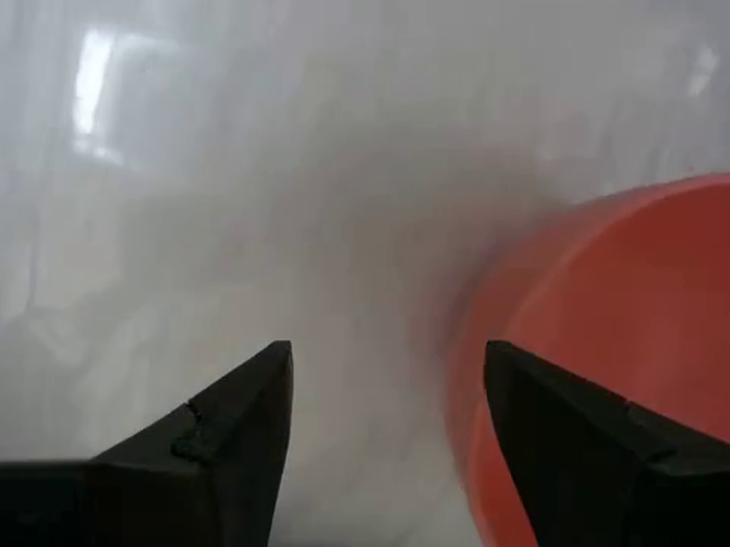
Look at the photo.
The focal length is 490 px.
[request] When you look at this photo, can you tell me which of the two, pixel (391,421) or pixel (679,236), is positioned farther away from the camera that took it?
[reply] Pixel (391,421).
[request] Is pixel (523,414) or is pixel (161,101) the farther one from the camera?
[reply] Pixel (161,101).
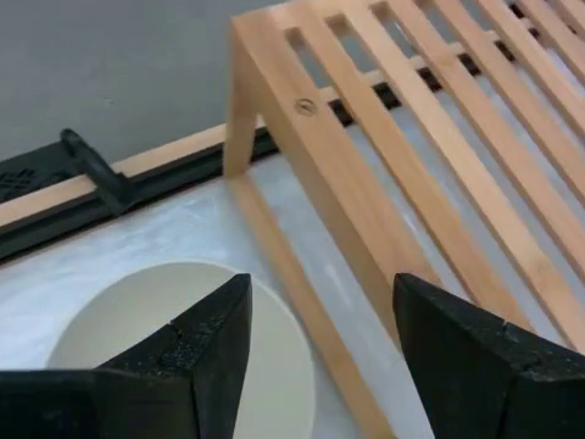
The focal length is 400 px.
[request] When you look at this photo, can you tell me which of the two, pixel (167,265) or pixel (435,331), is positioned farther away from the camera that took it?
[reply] Pixel (167,265).
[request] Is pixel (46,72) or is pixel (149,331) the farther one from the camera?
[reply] Pixel (46,72).
